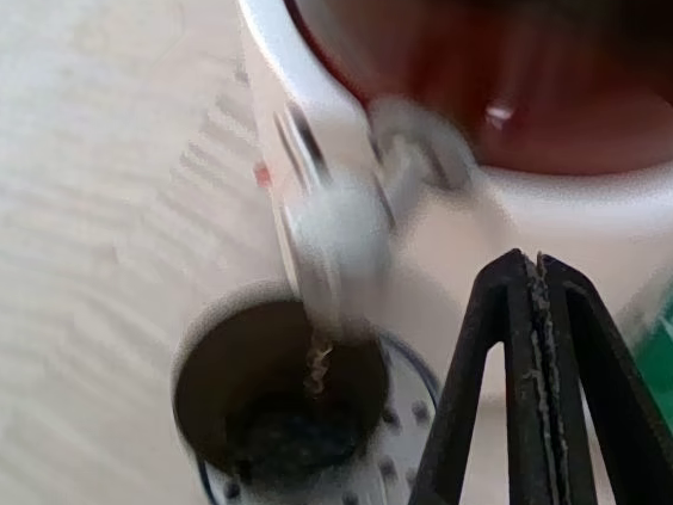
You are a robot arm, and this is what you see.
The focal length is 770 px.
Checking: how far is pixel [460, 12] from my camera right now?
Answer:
18.6 centimetres
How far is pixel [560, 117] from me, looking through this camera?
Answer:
20.0 centimetres
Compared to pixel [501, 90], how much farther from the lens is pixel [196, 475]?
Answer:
21.9 centimetres
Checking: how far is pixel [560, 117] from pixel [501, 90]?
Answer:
1.8 centimetres
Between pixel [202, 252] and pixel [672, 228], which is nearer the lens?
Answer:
Pixel [672, 228]
